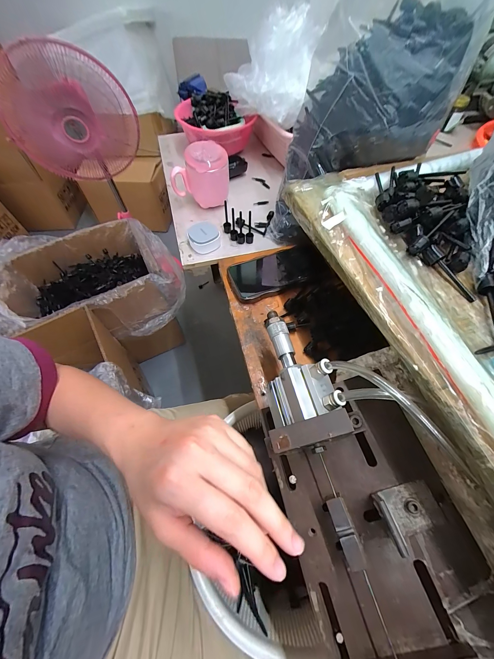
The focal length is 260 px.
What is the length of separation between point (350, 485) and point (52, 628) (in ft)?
0.95

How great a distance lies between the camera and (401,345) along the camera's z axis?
21.3cm

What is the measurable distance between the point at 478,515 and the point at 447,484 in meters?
0.03

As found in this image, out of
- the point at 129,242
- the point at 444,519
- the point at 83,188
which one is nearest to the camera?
the point at 444,519

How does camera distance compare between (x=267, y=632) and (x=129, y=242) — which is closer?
(x=267, y=632)

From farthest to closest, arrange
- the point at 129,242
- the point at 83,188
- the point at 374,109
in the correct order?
the point at 83,188 → the point at 129,242 → the point at 374,109

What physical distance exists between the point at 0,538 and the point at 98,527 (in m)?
0.13

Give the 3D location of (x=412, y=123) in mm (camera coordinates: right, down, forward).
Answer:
(203, -253, 313)

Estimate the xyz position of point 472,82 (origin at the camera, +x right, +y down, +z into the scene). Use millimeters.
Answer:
(571, -626, 648)

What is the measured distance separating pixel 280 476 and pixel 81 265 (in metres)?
1.04

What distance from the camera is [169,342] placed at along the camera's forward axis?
1.06 metres

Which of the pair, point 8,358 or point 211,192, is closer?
point 8,358

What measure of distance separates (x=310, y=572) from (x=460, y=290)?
0.981 ft

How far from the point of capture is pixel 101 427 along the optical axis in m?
0.23

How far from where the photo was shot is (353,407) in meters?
0.27

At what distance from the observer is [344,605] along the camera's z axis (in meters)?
0.22

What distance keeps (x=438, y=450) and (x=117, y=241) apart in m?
1.09

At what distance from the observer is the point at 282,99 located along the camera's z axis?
0.50m

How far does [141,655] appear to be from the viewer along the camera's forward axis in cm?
31.1

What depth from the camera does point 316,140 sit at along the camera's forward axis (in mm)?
340

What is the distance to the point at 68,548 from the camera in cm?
25.5

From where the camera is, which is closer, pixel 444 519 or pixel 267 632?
pixel 444 519

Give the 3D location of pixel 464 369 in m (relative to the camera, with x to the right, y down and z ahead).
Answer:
(0.156, 0.029, 0.183)
